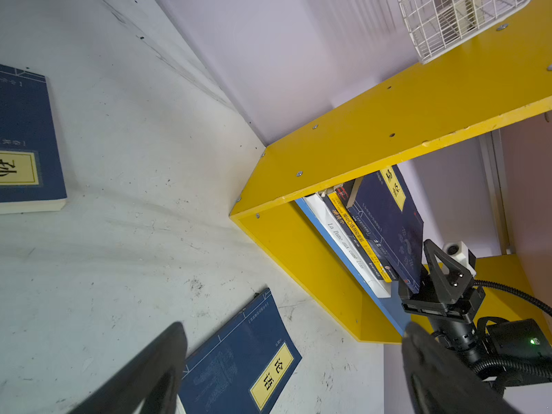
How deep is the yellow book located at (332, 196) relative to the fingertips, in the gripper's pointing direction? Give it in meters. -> 0.208 meters
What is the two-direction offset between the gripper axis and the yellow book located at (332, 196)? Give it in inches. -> Right by 1.9 inches, down by 1.5 inches
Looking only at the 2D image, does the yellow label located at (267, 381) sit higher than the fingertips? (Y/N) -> N
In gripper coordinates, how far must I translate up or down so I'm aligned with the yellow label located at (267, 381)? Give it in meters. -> Down by 0.295 meters
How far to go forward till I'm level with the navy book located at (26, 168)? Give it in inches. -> 5.3 inches
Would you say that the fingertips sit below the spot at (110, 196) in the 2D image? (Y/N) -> Y
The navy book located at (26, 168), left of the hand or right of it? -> Left
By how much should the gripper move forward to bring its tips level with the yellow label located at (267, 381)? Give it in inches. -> 5.6 inches
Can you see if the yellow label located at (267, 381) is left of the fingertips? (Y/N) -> Y
